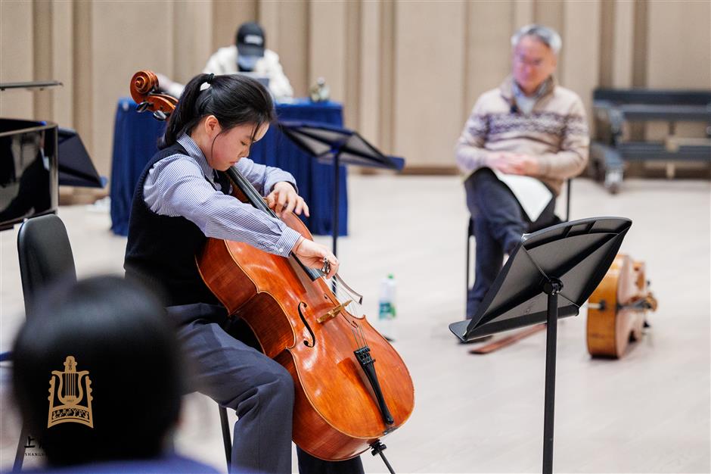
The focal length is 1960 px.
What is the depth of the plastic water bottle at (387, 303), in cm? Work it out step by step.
Opposite edges: (390, 273), (387, 339)
True size ≈ 32.5 cm
Apparent size = sqrt((390 - 387)^2 + (339 - 273)^2) = 66 px
Depth = focal length * true size / apparent size = 1960 * 32.5 / 66 = 965.2 cm
